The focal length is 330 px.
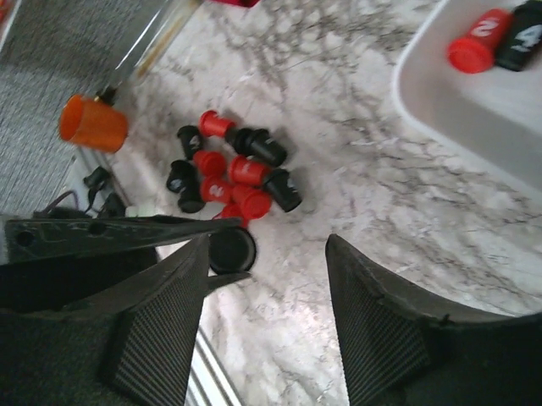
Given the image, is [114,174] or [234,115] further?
[114,174]

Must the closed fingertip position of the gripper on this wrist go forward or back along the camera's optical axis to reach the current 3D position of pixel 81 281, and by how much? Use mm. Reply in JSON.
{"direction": "forward", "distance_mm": 43}

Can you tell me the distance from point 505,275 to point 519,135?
0.110 metres

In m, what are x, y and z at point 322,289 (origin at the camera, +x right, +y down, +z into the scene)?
(0.050, 0.086, 0.337)

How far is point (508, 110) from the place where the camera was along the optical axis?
0.265 m

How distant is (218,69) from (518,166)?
39.5cm

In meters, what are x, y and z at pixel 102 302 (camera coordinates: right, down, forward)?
(-0.039, 0.023, 0.076)

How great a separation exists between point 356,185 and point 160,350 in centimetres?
28.1

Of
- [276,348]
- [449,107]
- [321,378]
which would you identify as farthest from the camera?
[276,348]

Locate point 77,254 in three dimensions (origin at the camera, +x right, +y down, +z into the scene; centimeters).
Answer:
(-10.5, 2.6, 17.7)

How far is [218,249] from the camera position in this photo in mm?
194

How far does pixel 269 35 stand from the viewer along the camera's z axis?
0.439m

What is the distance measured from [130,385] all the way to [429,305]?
0.066m

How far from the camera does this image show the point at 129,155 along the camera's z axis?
0.592 meters

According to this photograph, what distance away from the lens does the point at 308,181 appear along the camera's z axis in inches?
14.45

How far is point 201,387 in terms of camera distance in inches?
16.09

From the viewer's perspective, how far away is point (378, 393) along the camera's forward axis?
0.081 metres

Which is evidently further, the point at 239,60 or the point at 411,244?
the point at 239,60

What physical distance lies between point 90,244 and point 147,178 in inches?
15.25

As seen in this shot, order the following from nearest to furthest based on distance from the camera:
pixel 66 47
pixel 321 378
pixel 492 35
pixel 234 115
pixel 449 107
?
pixel 492 35
pixel 449 107
pixel 321 378
pixel 234 115
pixel 66 47

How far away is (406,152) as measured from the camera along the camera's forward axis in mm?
310

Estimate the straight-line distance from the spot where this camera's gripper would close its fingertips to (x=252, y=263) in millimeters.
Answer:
52

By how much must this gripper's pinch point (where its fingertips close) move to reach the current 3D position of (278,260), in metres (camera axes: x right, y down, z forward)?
(0.012, 0.045, 0.224)

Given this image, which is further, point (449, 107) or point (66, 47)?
point (66, 47)

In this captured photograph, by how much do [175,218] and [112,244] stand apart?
0.054 metres

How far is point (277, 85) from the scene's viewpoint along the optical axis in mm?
416

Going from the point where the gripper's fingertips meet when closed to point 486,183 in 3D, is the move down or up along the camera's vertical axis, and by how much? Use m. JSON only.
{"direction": "up", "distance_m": 0.036}
